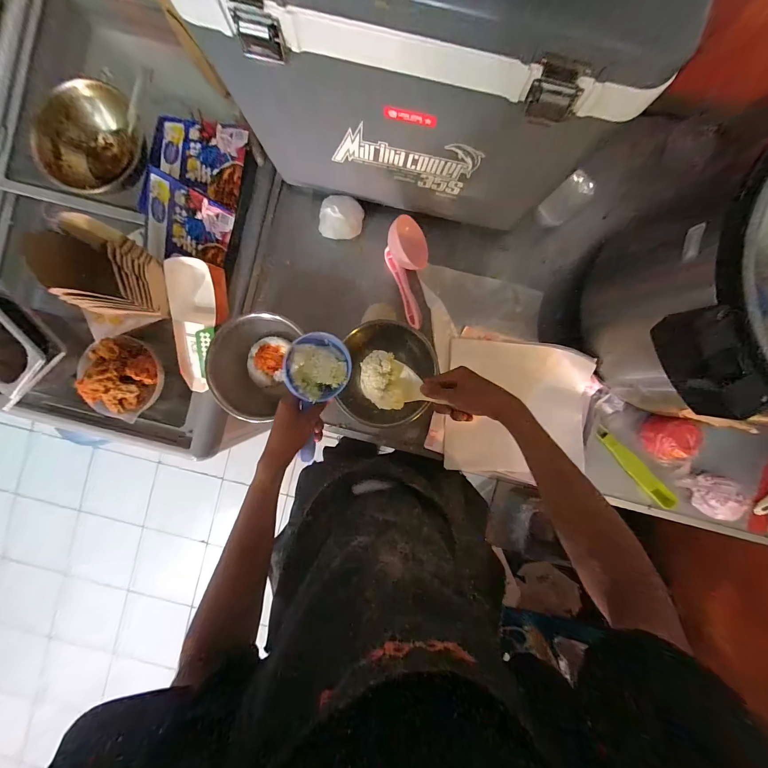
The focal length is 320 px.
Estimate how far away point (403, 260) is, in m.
0.590
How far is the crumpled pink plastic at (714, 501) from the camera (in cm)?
61.4
